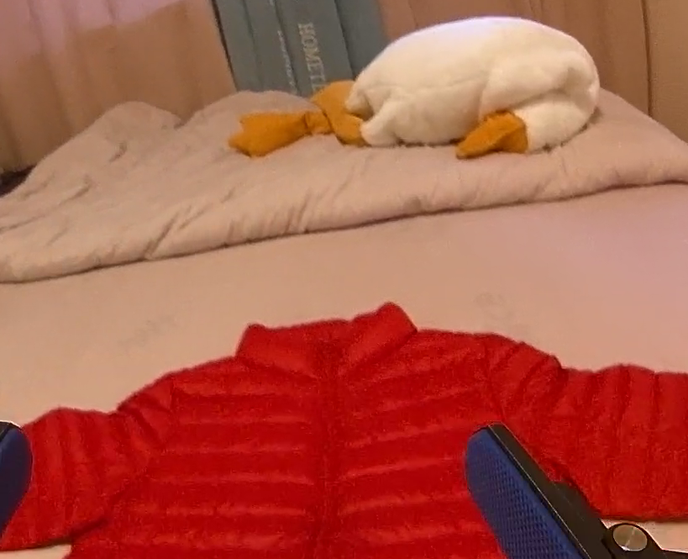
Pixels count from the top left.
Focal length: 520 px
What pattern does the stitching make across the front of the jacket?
Horizontal quilted bands
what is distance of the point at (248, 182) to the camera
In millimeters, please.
863
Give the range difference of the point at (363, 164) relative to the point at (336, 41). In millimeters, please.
-492
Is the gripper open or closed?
Open
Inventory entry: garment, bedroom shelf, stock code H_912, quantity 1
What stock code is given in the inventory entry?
The stock code is H_912.
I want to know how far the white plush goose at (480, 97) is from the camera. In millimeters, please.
796
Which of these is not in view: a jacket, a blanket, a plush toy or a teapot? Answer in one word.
Teapot
